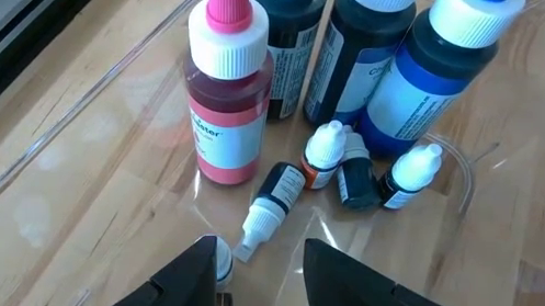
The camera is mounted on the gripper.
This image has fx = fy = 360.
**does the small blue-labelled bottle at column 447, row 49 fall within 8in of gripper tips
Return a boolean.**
True

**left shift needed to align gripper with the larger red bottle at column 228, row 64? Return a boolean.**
True

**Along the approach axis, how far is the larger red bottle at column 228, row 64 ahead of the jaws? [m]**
0.030m.

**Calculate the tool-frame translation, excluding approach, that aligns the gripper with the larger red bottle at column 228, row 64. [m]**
Left 0.012m / up 0.056m.

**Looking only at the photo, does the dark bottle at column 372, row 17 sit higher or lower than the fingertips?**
Higher.

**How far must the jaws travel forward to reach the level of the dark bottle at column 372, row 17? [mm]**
59mm.

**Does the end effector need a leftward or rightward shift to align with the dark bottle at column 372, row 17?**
Right.

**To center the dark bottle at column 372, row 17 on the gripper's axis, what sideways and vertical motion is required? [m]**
Right 0.044m / up 0.074m.

